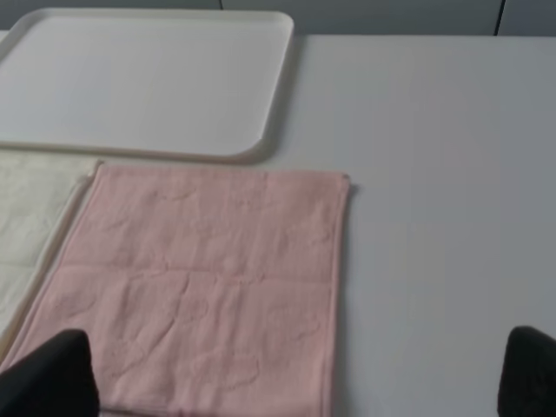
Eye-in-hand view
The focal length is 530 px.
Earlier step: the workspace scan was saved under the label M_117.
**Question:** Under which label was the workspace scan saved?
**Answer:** The workspace scan was saved under the label M_117.

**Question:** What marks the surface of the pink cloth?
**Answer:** creases and faint stitched-looking outlines

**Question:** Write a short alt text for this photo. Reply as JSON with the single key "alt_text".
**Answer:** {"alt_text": "A pink cloth and part of a pale cloth lie on a white table beside a white tray, with dark gripper fingers at the lower corners."}

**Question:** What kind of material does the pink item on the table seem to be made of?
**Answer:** soft fabric

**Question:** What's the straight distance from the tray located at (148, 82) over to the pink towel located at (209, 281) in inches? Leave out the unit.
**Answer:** 11

